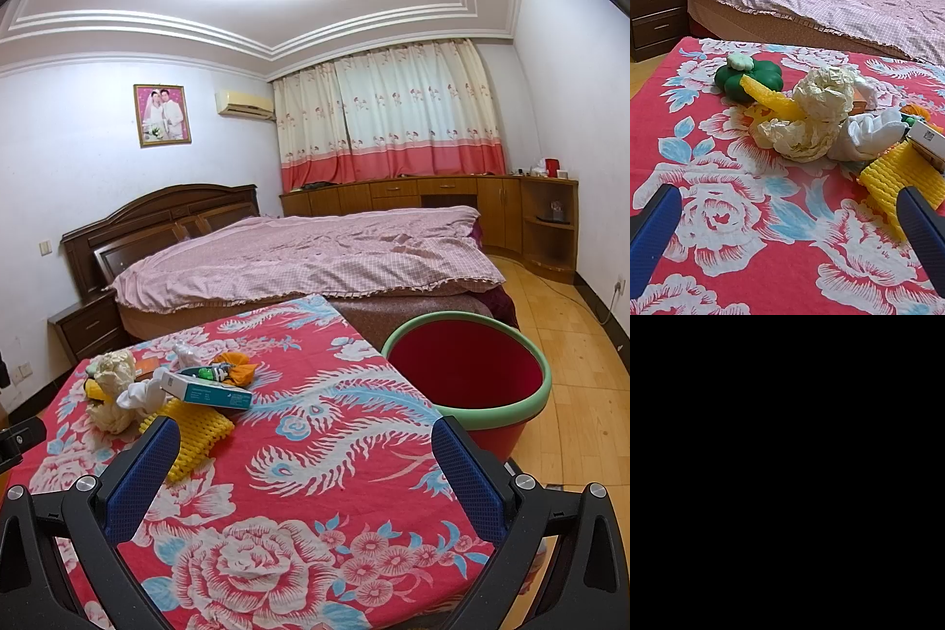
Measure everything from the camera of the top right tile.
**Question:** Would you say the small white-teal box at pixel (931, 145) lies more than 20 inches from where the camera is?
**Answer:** no

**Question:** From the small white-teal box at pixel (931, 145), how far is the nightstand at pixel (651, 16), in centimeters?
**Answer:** It comes to 165.3 centimeters.

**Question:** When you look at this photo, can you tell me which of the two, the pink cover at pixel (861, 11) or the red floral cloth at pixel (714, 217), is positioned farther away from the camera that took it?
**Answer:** My answer is the pink cover.

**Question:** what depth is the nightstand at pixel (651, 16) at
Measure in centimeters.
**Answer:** Roughly 132.2 centimeters from the viewpoint.

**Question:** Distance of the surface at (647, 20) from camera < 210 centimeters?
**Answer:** yes

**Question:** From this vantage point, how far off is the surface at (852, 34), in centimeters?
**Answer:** The surface at (852, 34) sits about 86.7 centimeters away.

